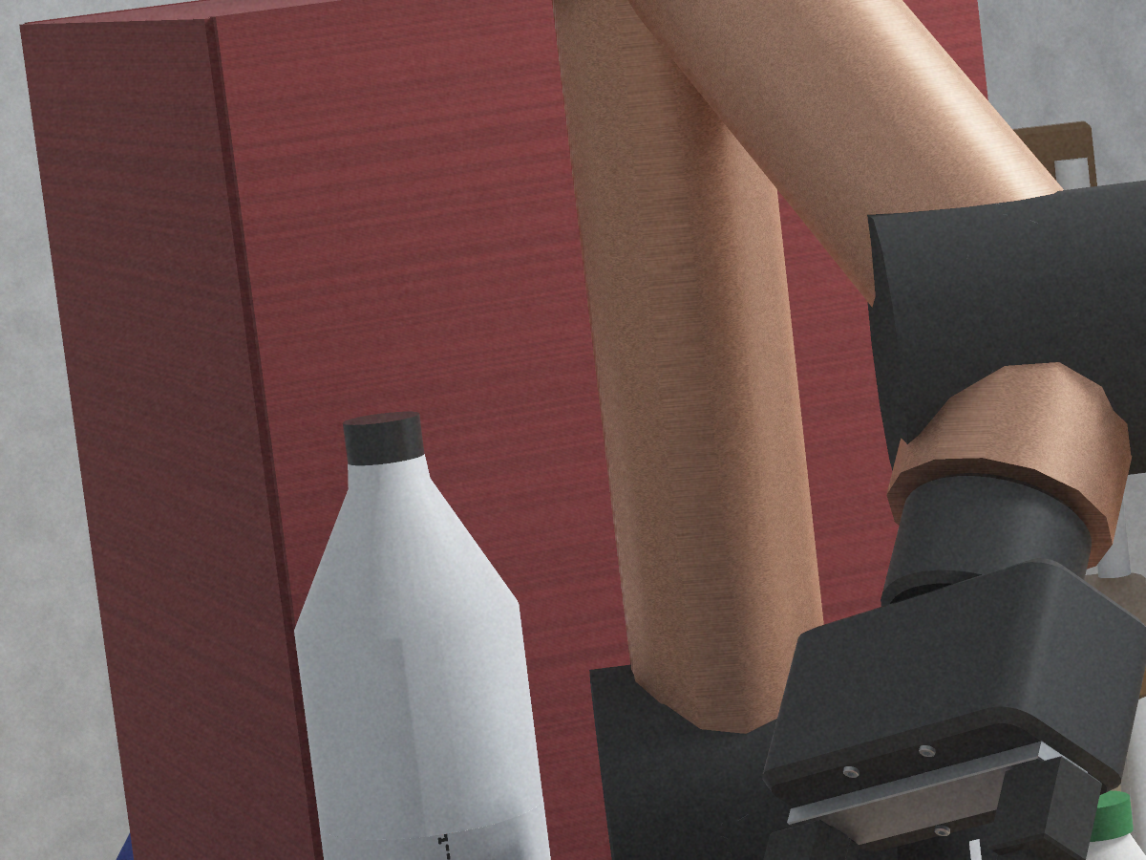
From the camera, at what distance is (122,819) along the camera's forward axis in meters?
4.372

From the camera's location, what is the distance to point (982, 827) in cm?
165.4

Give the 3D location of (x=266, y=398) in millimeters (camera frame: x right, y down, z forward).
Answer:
(-121, -12, 1691)

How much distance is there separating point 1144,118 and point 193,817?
3.570 m

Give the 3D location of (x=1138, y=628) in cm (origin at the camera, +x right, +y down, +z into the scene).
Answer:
(17.3, 6.1, 130.5)

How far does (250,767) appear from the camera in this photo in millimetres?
1797

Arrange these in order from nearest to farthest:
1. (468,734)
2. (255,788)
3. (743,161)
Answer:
1. (743,161)
2. (468,734)
3. (255,788)

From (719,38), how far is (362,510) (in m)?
0.284

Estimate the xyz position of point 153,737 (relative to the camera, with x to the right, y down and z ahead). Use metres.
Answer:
(-0.193, 0.141, 1.965)

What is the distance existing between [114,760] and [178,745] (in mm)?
2469

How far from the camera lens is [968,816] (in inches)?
51.66

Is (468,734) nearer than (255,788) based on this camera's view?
Yes

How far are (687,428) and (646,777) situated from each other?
12.9 cm

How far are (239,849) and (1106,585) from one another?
1.885 meters

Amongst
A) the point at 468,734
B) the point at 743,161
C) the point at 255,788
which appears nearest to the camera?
the point at 743,161

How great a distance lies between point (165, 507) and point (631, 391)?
1.288 ft

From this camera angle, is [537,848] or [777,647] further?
[537,848]

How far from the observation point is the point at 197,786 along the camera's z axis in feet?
6.222

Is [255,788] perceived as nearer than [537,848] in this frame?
No

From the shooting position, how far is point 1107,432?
4.442ft

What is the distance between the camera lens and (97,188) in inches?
74.64

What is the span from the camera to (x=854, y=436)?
1777 millimetres

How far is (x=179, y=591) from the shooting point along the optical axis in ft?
6.136
